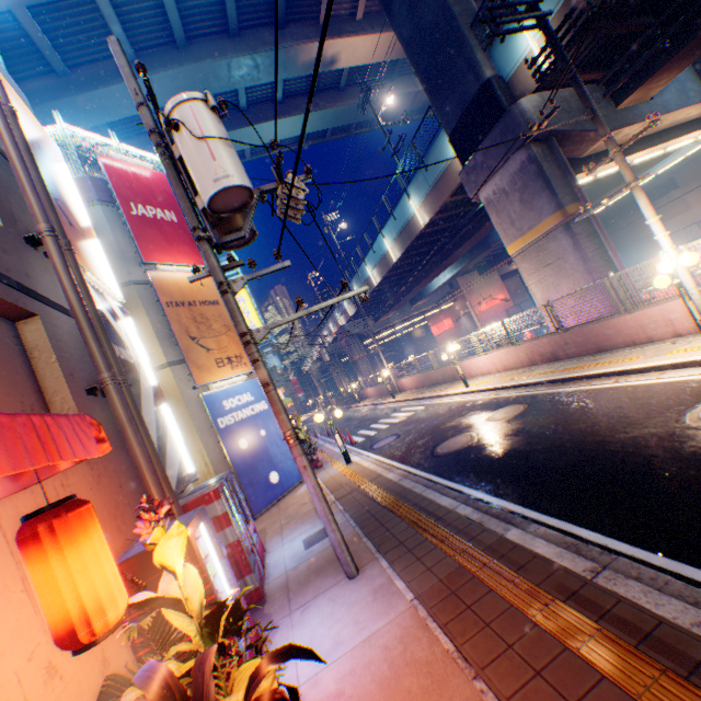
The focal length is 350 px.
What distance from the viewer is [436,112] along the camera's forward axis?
52.9ft

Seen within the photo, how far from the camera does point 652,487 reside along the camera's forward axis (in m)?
4.65

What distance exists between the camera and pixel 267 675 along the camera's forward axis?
2.62 m

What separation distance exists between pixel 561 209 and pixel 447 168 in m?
7.09

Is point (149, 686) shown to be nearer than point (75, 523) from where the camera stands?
Yes

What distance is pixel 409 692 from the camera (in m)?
3.19

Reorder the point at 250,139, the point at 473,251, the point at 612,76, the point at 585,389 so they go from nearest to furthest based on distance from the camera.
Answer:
the point at 585,389 → the point at 612,76 → the point at 250,139 → the point at 473,251

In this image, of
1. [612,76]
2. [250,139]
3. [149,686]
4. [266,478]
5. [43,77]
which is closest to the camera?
[149,686]

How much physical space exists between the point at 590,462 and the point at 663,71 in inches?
589

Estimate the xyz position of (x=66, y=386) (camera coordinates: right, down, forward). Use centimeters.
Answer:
(-380, 48, 469)

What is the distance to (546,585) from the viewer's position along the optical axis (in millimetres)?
3641

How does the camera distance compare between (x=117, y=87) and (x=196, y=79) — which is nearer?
(x=117, y=87)

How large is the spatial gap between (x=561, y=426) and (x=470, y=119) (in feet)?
42.9

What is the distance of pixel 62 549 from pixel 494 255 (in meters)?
48.4

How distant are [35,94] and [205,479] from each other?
75.8 feet

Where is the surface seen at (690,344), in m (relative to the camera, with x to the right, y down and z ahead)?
(8.37, -0.15, 8.62)

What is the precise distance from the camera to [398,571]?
5070 millimetres

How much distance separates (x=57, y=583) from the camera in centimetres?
232

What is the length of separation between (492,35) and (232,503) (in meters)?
12.3

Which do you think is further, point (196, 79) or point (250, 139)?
point (250, 139)

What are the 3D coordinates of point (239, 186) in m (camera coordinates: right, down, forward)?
(-1.70, -2.50, 5.36)

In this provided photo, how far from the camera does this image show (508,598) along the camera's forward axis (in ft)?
12.1

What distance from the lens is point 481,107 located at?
13.9m
